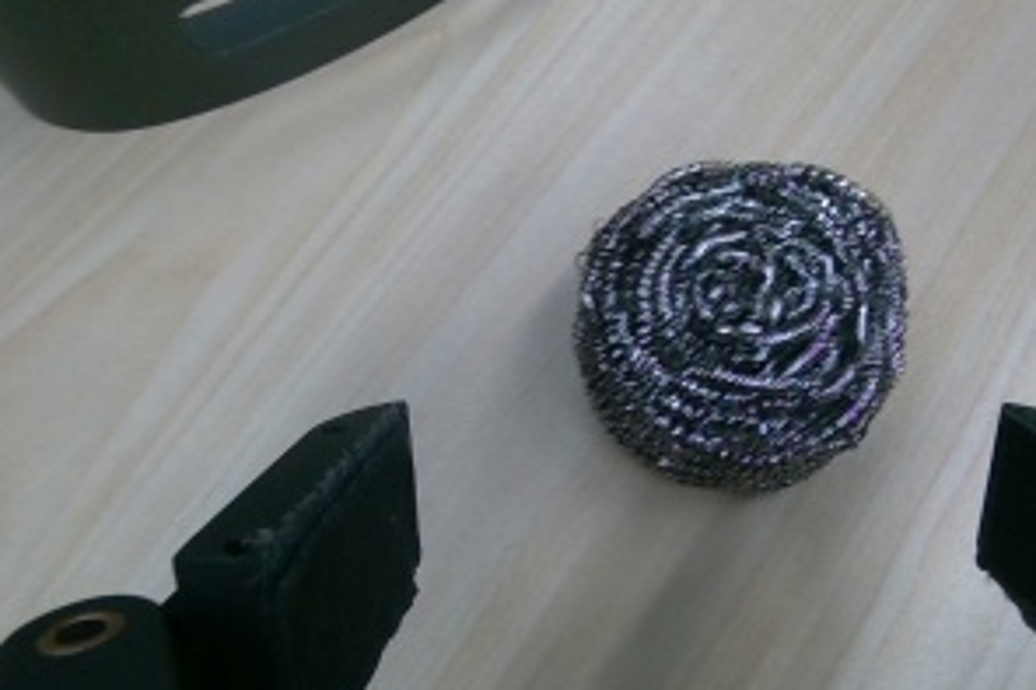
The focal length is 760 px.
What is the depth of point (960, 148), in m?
0.176
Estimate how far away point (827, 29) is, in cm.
18.6
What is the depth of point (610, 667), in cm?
14.5
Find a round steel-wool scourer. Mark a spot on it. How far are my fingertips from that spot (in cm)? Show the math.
Where the fingertips would meet: at (698, 450), depth ≈ 11.4 cm
Round steel-wool scourer: at (740, 334), depth ≈ 11.9 cm
Forward = object depth − fingertip depth = 11.9 − 11.4 = 0.5 cm
Right of the fingertips ≈ 0.7 cm
Down from the fingertips ≈ -1.8 cm
Distance = √(forward² + right² + down²) = √(0.5² + 0.7² + (-1.8)²) = 2.0 cm
